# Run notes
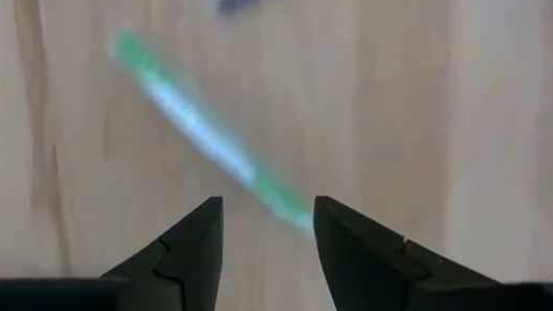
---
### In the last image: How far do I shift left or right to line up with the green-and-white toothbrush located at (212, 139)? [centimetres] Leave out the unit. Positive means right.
-2.0

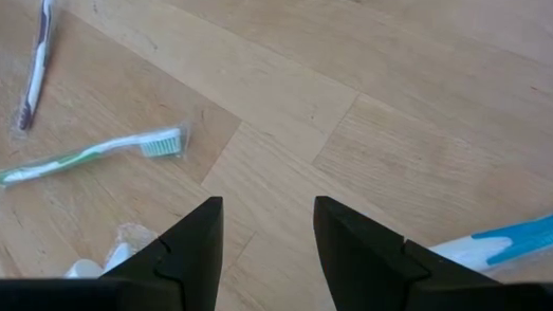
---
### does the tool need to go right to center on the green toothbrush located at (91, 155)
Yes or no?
No

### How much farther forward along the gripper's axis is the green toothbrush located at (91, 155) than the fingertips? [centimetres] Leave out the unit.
12.8

